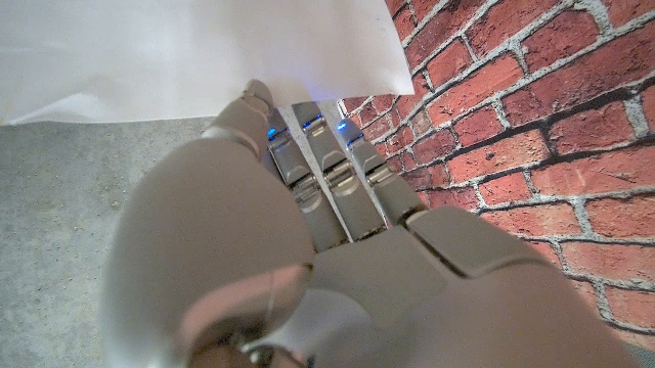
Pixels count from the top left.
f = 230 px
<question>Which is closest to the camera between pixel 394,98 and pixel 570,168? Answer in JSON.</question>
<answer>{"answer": "pixel 570,168"}</answer>
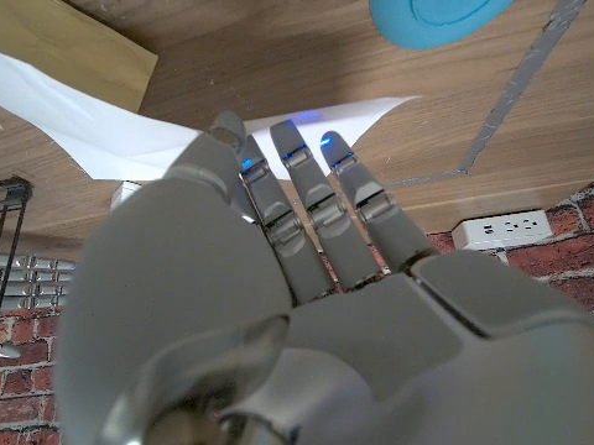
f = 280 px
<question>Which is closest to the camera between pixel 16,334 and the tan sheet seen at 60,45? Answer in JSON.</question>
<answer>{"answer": "tan sheet seen at 60,45"}</answer>
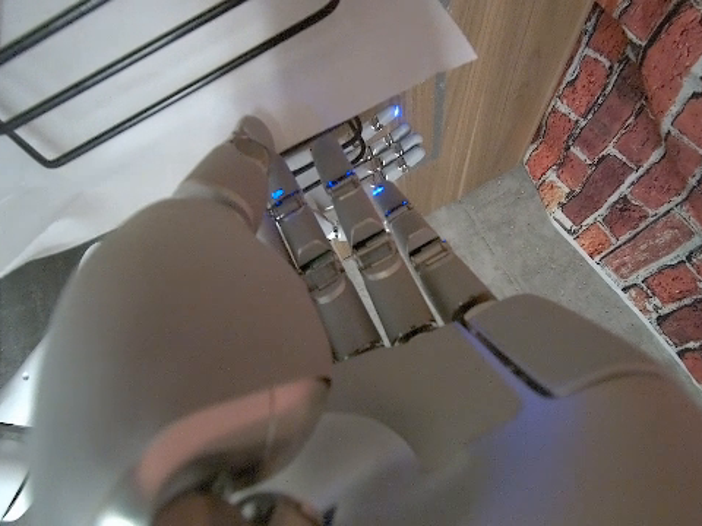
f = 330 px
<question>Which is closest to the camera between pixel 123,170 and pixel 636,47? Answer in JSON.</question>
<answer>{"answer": "pixel 123,170"}</answer>
